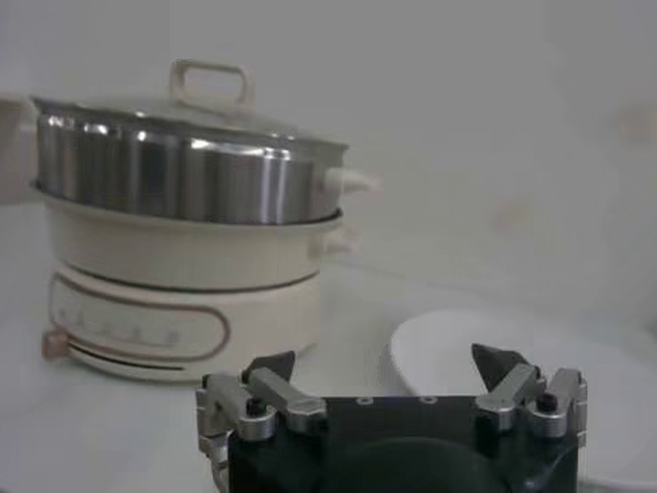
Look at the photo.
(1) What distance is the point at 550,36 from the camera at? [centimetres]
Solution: About 65.8cm from the camera.
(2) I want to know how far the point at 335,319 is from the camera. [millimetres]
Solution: I'd say 576mm.
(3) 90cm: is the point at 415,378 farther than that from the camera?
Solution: No
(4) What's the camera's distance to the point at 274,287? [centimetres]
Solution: It's roughly 40.4cm from the lens.
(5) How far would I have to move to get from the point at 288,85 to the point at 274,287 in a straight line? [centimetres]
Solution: About 52.9cm.
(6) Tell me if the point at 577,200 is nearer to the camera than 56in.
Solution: Yes
